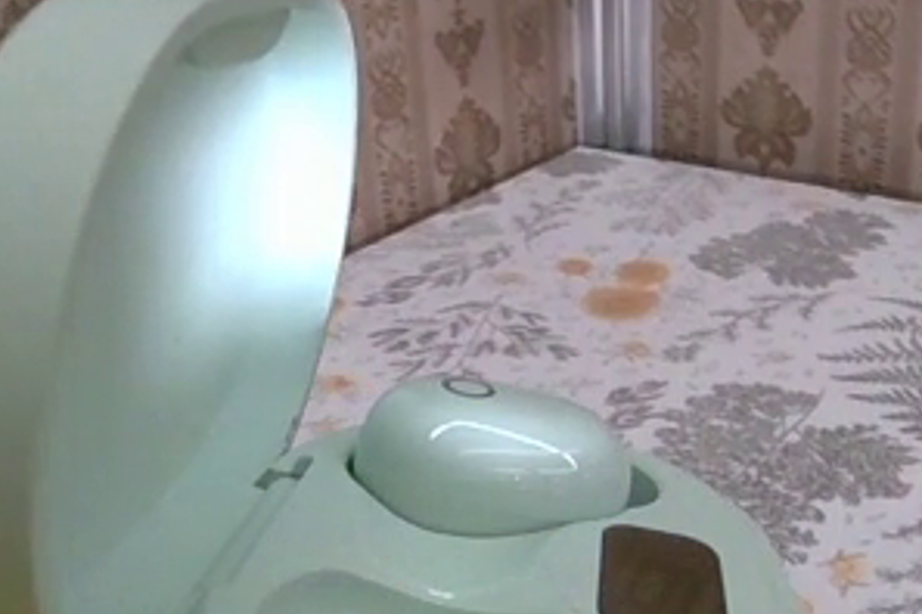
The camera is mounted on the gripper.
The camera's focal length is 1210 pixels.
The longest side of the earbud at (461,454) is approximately 0.02 m.
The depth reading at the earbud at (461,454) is 0.09 m.
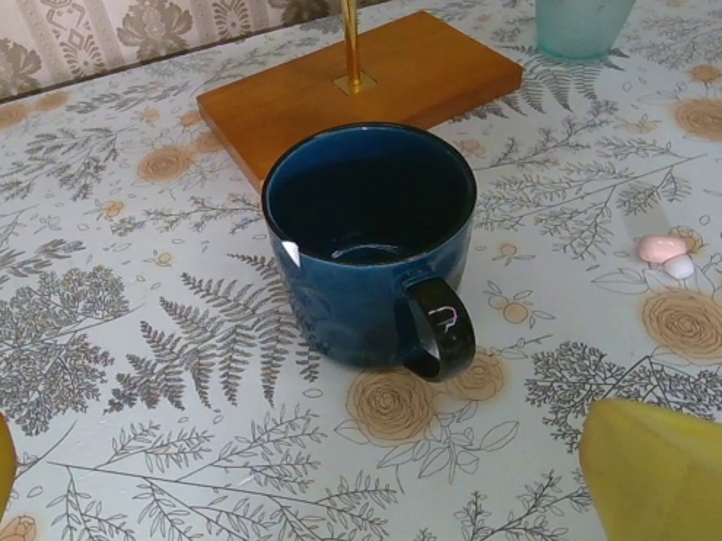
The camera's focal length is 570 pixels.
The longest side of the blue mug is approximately 0.11 m.
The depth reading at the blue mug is 0.29 m.
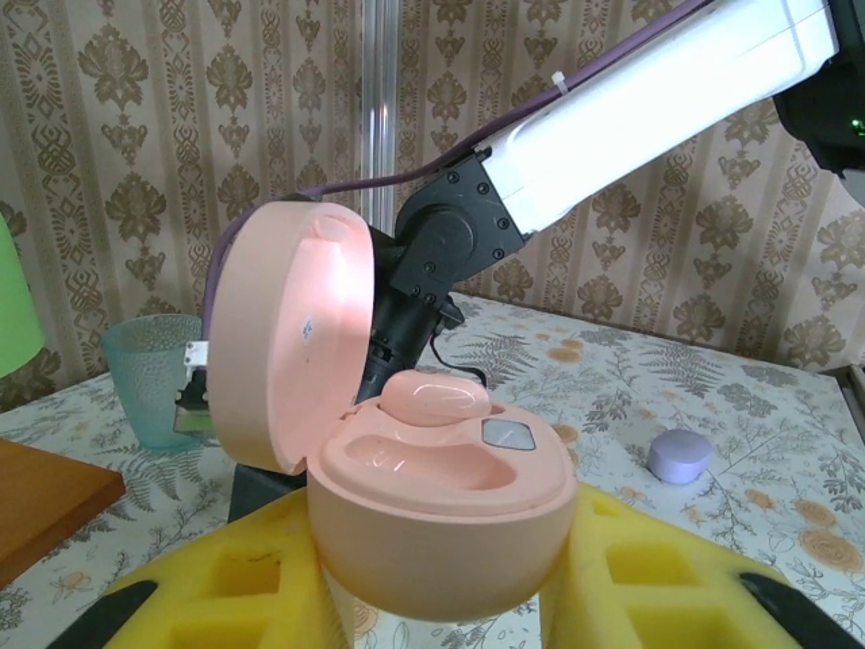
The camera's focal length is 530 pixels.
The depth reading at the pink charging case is 0.07 m.
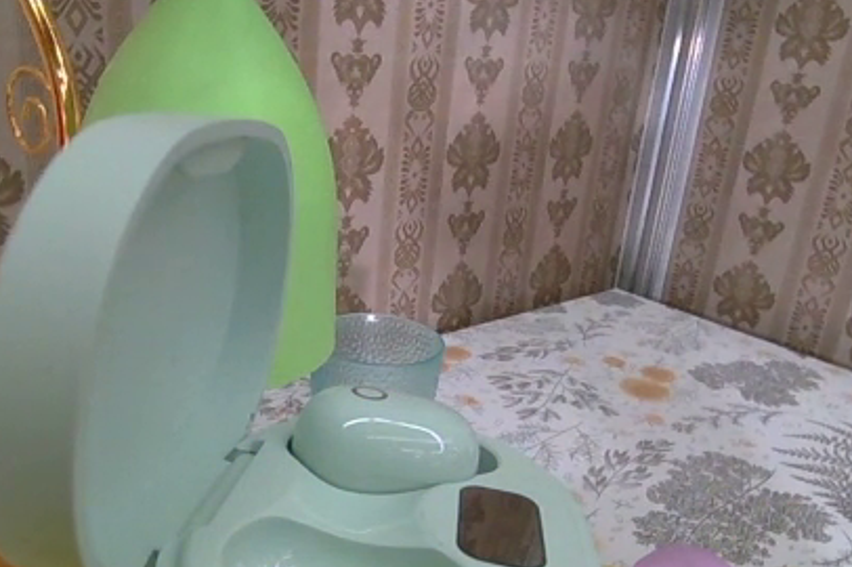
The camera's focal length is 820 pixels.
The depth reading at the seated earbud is 0.09 m.
